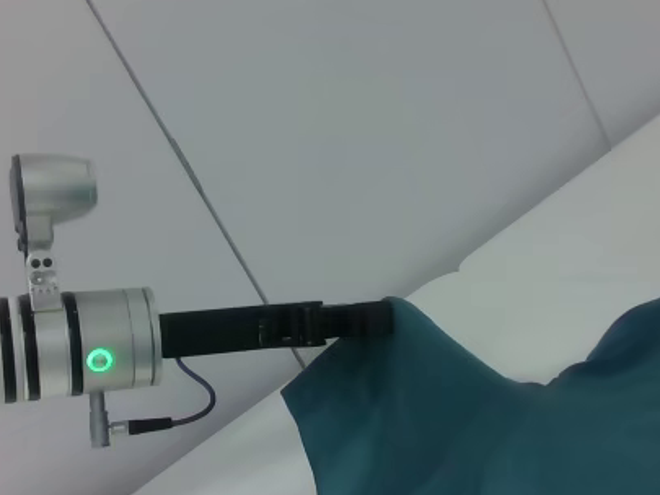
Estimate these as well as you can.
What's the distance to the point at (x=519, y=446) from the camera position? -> The point at (x=519, y=446) sits about 21.2 inches away.
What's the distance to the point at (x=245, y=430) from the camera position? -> The point at (x=245, y=430) sits about 32.6 inches away.
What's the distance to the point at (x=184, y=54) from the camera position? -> The point at (x=184, y=54) sits about 34.1 inches away.
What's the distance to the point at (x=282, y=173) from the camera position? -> The point at (x=282, y=173) sits about 35.7 inches away.
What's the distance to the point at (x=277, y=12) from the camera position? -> The point at (x=277, y=12) sits about 35.2 inches away.
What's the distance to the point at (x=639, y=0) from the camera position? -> The point at (x=639, y=0) sits about 40.7 inches away.
